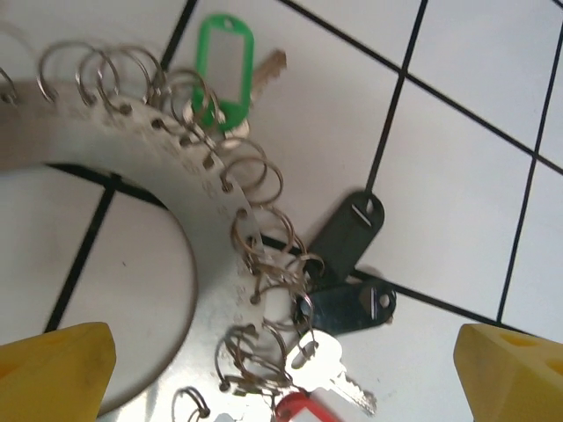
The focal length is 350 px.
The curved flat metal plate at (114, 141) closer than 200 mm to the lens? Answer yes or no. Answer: yes
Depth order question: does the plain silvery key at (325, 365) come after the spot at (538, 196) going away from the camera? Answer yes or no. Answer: no
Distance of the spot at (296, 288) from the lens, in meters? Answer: 0.145
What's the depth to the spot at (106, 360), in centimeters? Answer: 9.2
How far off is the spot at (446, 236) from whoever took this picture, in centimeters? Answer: 17.5
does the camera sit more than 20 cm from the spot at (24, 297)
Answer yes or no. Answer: no
